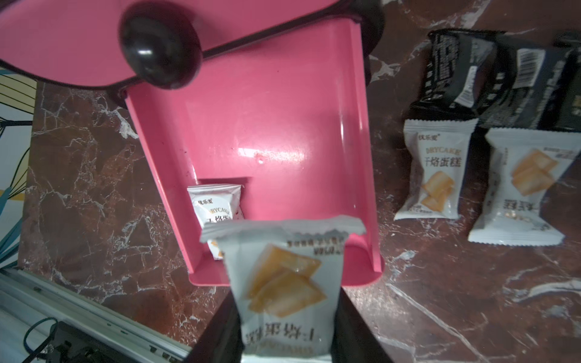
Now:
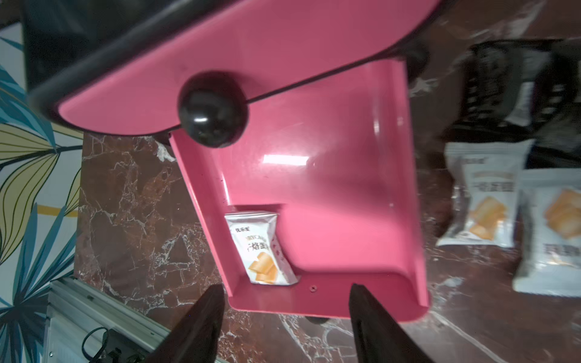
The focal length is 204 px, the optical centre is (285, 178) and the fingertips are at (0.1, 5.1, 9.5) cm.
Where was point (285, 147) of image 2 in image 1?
[251, 118]
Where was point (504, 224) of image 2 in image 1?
[451, 197]
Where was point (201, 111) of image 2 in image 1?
[145, 41]
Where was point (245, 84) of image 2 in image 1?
[198, 24]
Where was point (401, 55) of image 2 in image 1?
[358, 14]
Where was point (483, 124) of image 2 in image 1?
[437, 105]
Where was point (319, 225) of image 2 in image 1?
[283, 199]
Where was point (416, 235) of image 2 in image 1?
[372, 202]
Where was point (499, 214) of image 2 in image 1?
[447, 187]
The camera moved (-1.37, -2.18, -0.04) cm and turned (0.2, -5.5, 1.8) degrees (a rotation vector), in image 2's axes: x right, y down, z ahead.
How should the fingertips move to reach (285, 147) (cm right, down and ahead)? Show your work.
Same point in image 1: (251, 118)
Lens distortion: small
With the camera's turn undone = (251, 118) rotated by (-0.2, 5.5, -1.8) degrees = (269, 120)
Disparity in y = 120 − 147 = -27 px
Pixels from centre = 120 − 178 = -58 px
Depth = (focal length × move down − pixels from centre × move ahead) ÷ disparity = (204 × (-2.18) − (-58) × (-0.04)) ÷ (-27) = (-444.72 − 2.32) ÷ (-27) = -447.04 ÷ (-27) = 16.6 cm
Right of the camera = (x − centre x) × depth ÷ focal length = (285 − 285) × 16.6 ÷ 204 = 0.0 cm
Down from the camera = (y − centre y) × depth ÷ focal length = (147 − 178) × 16.6 ÷ 204 = -2.5 cm
From the fingertips = (right, down, depth) − fingertips = (0.0, -2.5, 16.6) − (0.1, 5.1, 9.5) = (-0.1, -7.6, 7.1) cm
Is that point where the fingertips would close? no
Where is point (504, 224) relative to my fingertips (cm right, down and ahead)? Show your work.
Same point in image 1: (451, 197)
Lens distortion: small, but non-square pixels can throw off triangulation
Estimated depth ≈ 15.6 cm
Right of the camera ≈ 16.8 cm
Down from the camera ≈ 3.3 cm
From the fingertips = (right, down, depth) − fingertips = (16.8, 3.3, 15.6) − (0.1, 5.1, 9.5) = (16.7, -1.8, 6.1) cm
Is that point where the fingertips would close? no
